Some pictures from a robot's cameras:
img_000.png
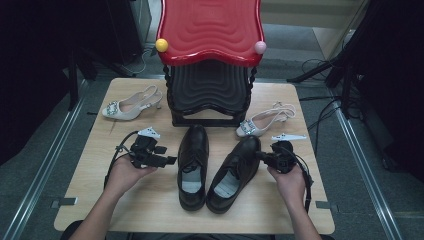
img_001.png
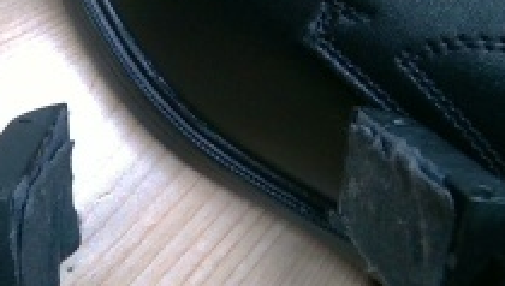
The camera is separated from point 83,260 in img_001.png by 13.4 centimetres.
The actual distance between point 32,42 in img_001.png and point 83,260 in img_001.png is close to 6.7 centimetres.
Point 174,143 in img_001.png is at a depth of 15.1 centimetres.
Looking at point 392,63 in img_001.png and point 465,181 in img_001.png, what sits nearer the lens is point 465,181 in img_001.png.
